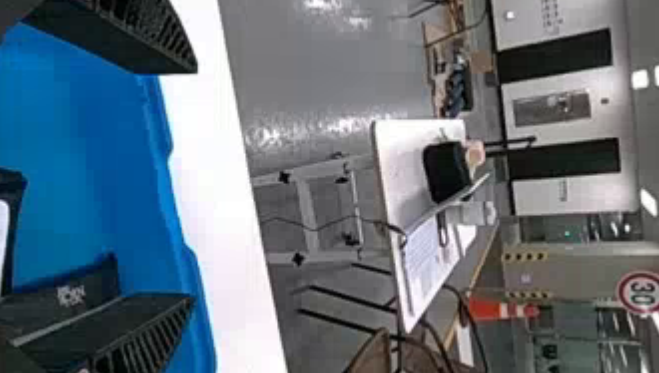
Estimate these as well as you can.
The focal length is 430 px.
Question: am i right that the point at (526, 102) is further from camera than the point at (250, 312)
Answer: Yes

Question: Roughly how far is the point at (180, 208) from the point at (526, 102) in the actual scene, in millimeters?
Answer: 10090

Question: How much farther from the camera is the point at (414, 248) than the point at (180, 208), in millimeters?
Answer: 818

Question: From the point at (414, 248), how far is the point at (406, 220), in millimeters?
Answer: 89

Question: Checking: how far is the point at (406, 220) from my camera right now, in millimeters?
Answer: 1259

